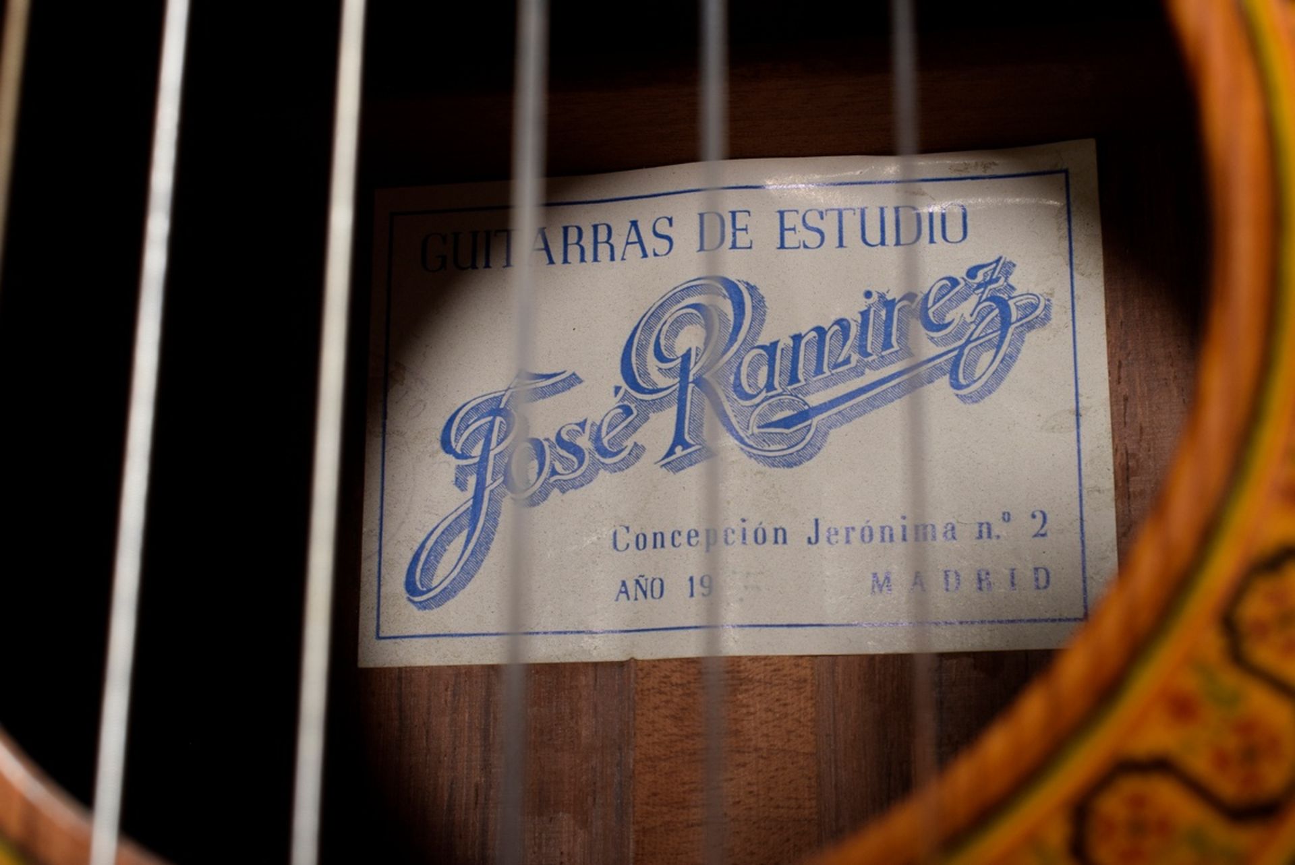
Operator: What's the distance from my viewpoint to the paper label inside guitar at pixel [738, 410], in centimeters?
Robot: 25.1 centimeters
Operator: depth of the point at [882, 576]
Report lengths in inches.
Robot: 9.7 inches
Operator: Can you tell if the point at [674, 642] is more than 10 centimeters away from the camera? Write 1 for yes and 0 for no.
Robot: 1
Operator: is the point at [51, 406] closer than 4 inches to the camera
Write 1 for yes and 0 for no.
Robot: 0
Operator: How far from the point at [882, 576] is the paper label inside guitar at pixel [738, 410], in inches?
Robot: 1.0 inches
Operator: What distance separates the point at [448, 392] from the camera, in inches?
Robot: 10.2 inches
